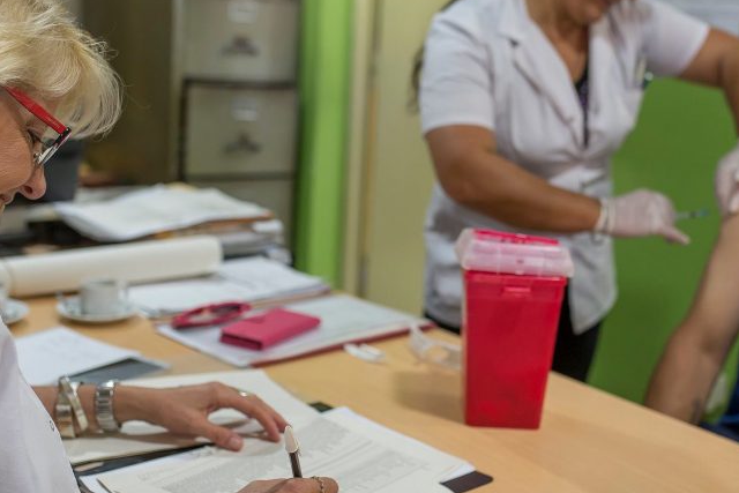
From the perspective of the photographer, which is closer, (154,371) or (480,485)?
(480,485)

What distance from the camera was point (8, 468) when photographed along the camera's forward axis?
91 cm

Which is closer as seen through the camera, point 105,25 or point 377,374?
point 377,374

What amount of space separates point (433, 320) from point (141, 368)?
817mm

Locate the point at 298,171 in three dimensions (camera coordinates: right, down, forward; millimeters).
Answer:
(-256, -271, 3851)

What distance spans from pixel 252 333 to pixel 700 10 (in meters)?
1.58

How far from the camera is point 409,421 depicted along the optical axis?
1.48m

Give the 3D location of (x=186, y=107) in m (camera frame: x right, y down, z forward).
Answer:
(-0.60, -0.45, 3.51)

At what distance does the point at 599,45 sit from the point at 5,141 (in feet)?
4.96

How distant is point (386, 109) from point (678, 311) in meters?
1.36

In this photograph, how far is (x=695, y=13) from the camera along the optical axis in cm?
270

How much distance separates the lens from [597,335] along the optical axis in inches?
92.9

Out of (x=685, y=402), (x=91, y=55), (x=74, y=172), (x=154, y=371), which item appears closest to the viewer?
(x=91, y=55)

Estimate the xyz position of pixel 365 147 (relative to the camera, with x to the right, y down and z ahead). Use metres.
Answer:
(-0.01, -0.35, 3.78)

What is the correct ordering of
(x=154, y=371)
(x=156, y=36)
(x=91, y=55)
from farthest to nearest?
(x=156, y=36), (x=154, y=371), (x=91, y=55)

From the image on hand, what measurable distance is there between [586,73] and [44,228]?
1.21 metres

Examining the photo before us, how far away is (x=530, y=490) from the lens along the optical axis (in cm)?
128

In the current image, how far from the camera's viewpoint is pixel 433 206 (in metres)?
2.28

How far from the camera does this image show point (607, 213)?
6.80ft

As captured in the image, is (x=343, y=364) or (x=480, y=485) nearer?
(x=480, y=485)

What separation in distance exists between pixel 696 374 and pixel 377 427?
770 mm

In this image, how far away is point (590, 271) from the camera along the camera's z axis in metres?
2.25

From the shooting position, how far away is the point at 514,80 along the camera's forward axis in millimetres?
2117
